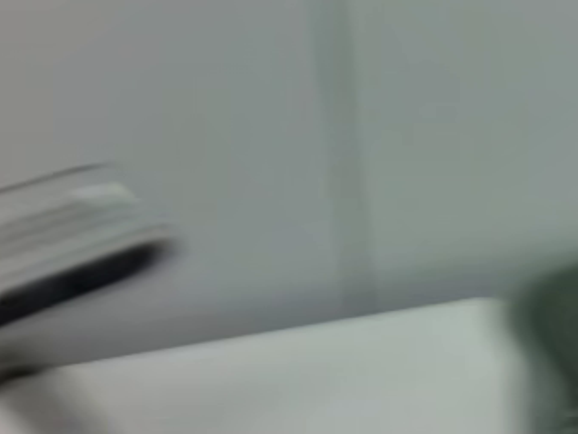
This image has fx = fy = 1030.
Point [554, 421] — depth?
0.395 m.
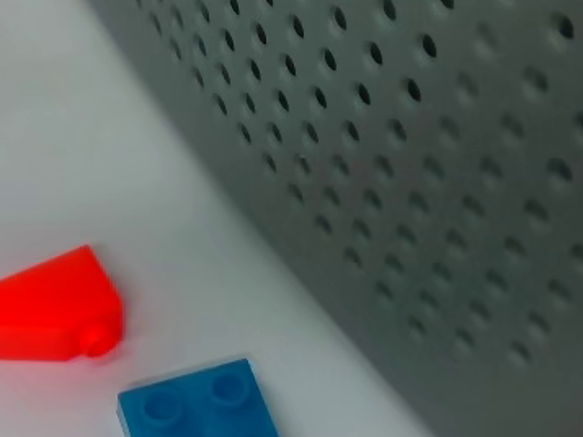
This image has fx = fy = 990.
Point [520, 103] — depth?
0.147 m.
